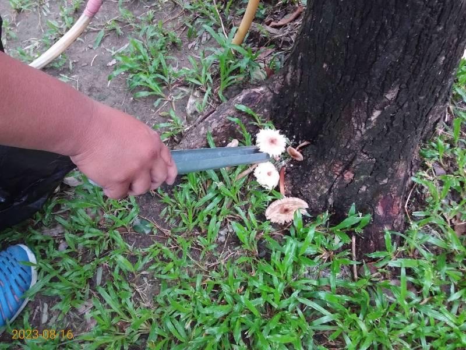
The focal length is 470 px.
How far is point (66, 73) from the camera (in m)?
1.093
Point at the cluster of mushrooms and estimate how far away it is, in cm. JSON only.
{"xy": [275, 177], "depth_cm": 84.1}
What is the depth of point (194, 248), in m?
0.838
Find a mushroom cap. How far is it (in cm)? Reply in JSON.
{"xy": [285, 209], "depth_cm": 81.7}
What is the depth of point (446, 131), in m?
0.891
